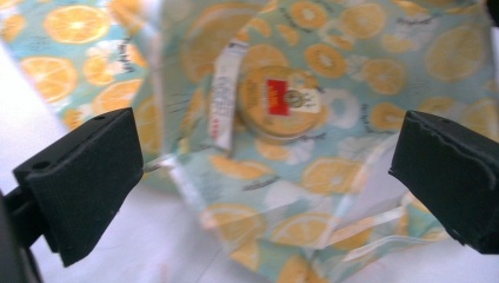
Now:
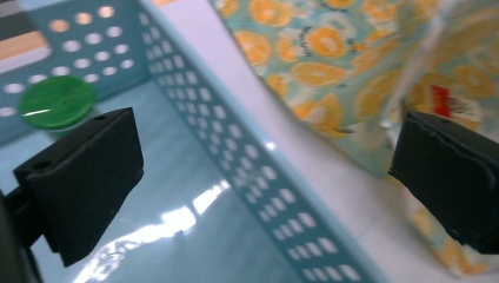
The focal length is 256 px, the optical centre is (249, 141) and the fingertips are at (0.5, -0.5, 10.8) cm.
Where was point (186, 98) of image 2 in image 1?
out of view
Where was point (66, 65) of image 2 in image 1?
out of view
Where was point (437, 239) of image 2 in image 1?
[269, 272]
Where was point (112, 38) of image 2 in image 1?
out of view
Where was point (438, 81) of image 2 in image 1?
[275, 74]
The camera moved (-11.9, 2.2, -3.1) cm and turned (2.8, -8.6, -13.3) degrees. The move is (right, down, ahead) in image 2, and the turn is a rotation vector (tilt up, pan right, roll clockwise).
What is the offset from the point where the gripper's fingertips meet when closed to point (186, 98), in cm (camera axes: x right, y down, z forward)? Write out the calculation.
Match in image 1: out of view, so can't triangulate
Depth by eye ≈ 18.1 cm
Right of the camera = (x − centre x) × depth ÷ focal length = (186 − 249) × 18.1 ÷ 256 = -4.5 cm
Down from the camera = (y − centre y) × depth ÷ focal length = (98 − 141) × 18.1 ÷ 256 = -3.0 cm
Offset = (right, down, depth) − fingertips = (-4.5, -3.0, 18.1) − (0.5, -0.5, 10.8) = (-5.0, -2.5, 7.3) cm
Would closing now pinch that exact spot? no
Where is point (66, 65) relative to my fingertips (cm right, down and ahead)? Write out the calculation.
Match in image 1: out of view, so can't triangulate
Depth by eye ≈ 18.1 cm
Right of the camera ≈ -13.1 cm
Down from the camera ≈ -5.4 cm
Offset = (right, down, depth) − fingertips = (-13.1, -5.4, 18.1) − (0.5, -0.5, 10.8) = (-13.6, -4.9, 7.3) cm
Would closing now pinch that exact spot? no
